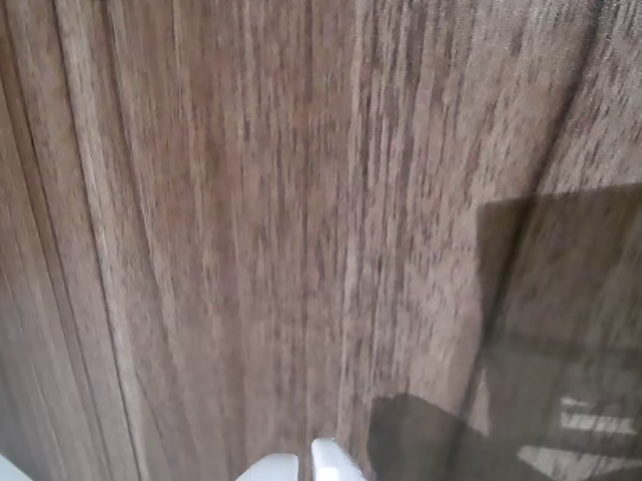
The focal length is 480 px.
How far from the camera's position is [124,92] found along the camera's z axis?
15.0 cm

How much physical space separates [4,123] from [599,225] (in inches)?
8.23

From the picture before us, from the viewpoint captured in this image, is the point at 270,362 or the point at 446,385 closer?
the point at 446,385

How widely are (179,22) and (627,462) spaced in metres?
0.15

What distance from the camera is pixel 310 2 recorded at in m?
0.11

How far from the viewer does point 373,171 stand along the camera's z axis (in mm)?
117

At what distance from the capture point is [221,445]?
182 millimetres

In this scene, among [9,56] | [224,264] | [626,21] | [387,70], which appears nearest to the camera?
[626,21]

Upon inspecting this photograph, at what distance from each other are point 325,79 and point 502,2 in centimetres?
3.8

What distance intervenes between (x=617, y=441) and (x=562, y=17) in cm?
8.5

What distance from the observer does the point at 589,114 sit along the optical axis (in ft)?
0.31

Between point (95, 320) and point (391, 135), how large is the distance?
0.16 m

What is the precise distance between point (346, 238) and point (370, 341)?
0.03 meters

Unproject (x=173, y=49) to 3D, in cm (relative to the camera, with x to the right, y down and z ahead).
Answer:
(-4.1, -5.3, 13.6)

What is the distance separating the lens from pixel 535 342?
111mm

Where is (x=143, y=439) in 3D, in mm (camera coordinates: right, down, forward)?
(-84, 95, 214)

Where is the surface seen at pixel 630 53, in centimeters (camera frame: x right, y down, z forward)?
(5.0, -3.0, 9.0)

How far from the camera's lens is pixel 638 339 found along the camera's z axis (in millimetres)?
102

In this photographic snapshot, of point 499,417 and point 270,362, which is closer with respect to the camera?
point 499,417

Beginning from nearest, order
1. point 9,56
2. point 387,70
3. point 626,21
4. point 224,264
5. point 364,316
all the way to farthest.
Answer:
point 626,21
point 387,70
point 364,316
point 224,264
point 9,56

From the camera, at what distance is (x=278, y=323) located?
14.7 centimetres

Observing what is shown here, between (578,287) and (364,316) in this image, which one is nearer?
(578,287)

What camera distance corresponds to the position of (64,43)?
0.16 m
